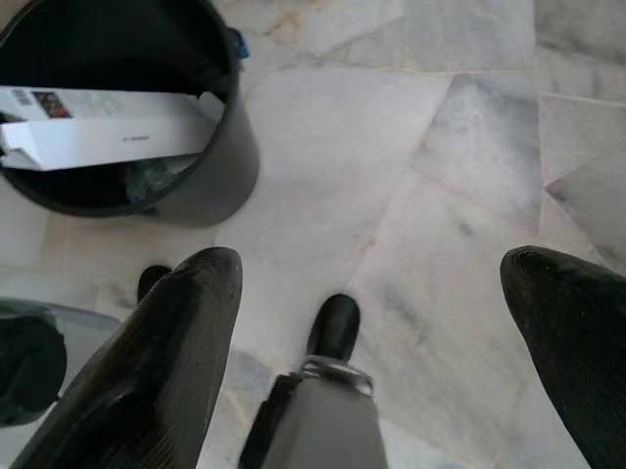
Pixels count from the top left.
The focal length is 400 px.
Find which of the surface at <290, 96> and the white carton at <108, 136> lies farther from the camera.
the surface at <290, 96>
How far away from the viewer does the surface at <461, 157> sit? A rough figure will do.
~66 centimetres
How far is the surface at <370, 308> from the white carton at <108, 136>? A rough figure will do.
~44 centimetres
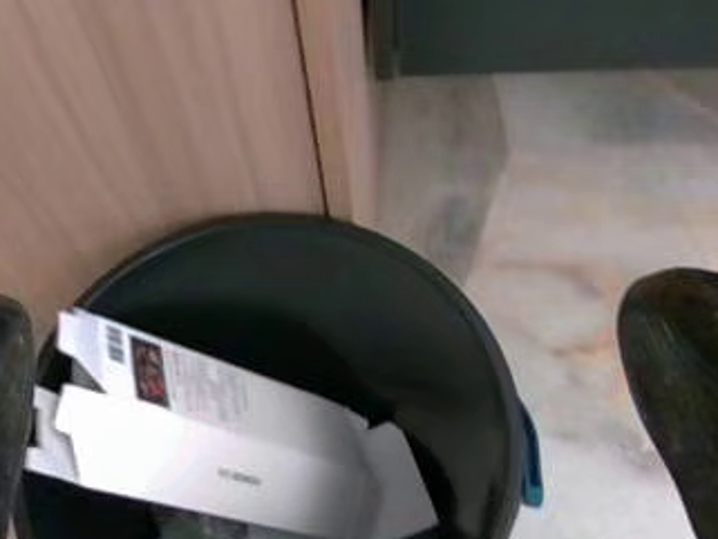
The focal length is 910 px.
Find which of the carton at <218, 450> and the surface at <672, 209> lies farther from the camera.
the surface at <672, 209>
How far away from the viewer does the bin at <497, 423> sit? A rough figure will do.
~52 centimetres
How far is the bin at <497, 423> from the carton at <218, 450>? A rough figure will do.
~17 centimetres
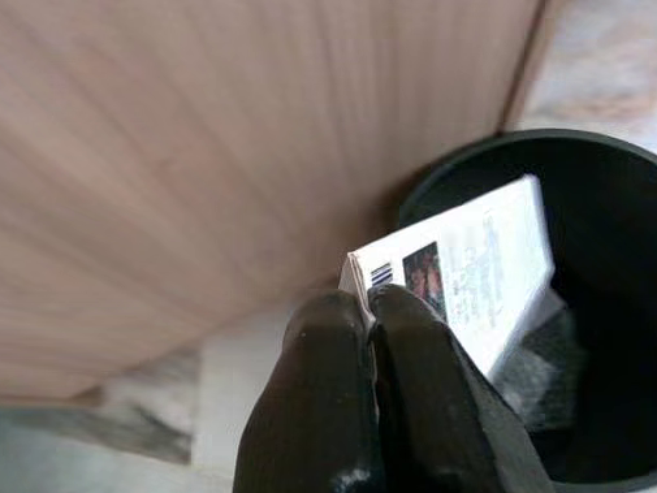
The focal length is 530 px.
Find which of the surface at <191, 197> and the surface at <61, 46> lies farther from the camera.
the surface at <191, 197>
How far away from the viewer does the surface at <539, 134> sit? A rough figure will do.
~45 centimetres
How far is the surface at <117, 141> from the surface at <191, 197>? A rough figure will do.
~9 centimetres
